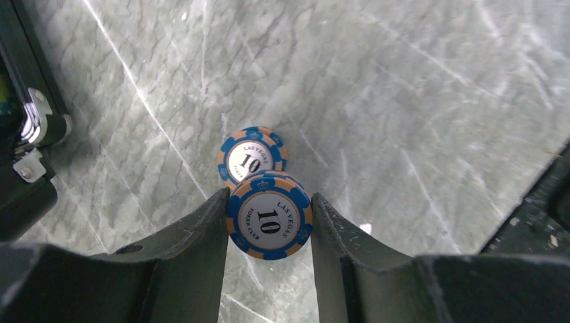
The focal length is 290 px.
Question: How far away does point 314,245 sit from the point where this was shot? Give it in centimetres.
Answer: 13.2 cm

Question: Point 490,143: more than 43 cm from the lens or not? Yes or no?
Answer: no

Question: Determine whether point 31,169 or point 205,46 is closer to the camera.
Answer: point 31,169

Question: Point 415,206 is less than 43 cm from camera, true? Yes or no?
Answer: yes

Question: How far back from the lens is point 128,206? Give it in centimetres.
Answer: 19.1 cm

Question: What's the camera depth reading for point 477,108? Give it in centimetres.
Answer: 19.0 cm

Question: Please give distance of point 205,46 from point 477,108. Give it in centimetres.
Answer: 18.2 cm

